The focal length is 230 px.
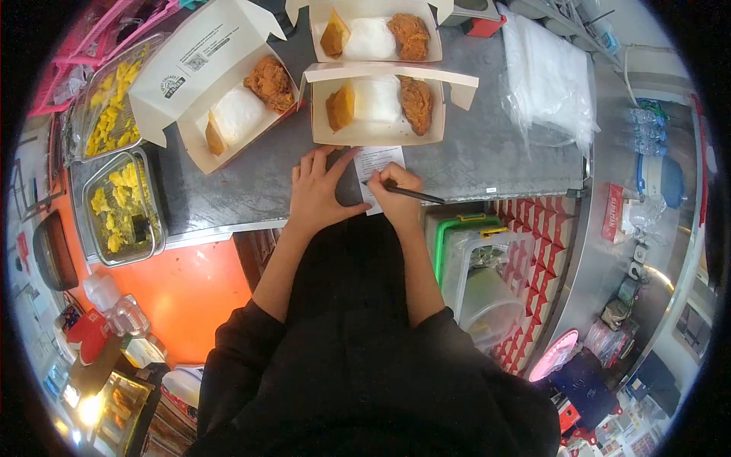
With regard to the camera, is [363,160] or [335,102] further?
[363,160]

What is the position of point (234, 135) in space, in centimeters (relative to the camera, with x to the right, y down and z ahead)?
(-19.2, -14.6, 28.2)

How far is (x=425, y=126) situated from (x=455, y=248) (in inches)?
27.03

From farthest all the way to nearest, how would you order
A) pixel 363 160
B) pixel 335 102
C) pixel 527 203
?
1. pixel 527 203
2. pixel 363 160
3. pixel 335 102

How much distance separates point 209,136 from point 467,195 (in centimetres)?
45.6

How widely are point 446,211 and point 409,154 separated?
0.918 m

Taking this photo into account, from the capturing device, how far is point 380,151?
0.352m

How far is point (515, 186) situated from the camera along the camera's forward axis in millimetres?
395

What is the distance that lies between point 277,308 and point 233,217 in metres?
0.180

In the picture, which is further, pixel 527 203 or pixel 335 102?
pixel 527 203

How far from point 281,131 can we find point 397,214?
226 mm

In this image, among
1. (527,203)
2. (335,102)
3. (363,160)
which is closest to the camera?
(335,102)

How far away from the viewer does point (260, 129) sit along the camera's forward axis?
29.8cm

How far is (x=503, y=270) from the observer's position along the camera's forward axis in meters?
1.008

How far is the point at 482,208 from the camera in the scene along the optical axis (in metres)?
1.164

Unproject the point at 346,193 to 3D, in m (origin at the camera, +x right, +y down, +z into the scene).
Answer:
(-0.029, -0.063, 0.357)

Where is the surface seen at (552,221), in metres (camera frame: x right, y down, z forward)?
(0.705, -0.049, 0.675)

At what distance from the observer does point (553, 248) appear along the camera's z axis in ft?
2.218

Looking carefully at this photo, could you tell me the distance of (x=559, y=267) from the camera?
653 mm

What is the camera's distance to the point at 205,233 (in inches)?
14.24

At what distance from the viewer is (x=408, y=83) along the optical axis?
278 millimetres

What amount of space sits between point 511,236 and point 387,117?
749 millimetres
